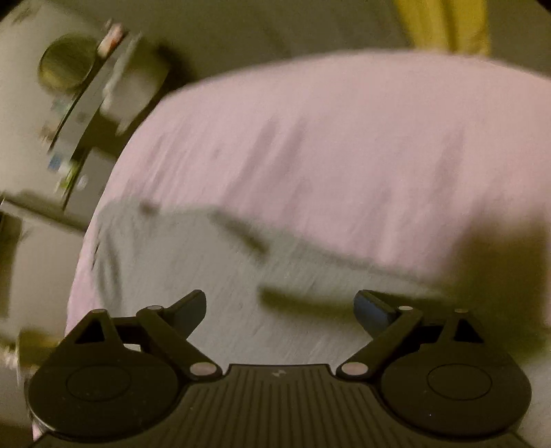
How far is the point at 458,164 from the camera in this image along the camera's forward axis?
0.16 m

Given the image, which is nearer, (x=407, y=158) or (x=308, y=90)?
(x=407, y=158)

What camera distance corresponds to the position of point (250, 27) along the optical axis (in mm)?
889

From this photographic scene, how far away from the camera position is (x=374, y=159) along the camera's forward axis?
204 millimetres

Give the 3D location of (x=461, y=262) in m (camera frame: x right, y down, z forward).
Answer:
(0.123, 0.020, 0.139)

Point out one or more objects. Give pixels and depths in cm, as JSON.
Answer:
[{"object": "cabinet", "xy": [73, 130], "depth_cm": 111.3}]

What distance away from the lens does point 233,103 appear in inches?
13.61

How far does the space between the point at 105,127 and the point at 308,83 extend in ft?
5.28

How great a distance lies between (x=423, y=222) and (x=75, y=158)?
181.5 centimetres

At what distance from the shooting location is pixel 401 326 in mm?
74

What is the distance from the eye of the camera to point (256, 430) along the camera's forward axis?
1.49 inches

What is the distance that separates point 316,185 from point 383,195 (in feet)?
0.20

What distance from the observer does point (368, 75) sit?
24.1 cm

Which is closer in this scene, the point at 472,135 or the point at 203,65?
the point at 472,135

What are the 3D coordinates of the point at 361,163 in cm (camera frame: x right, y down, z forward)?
(7.2, -5.9, 20.8)

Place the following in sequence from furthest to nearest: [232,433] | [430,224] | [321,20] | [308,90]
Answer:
[321,20]
[308,90]
[430,224]
[232,433]

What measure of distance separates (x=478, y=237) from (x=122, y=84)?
1.57 meters

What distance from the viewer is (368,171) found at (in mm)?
202
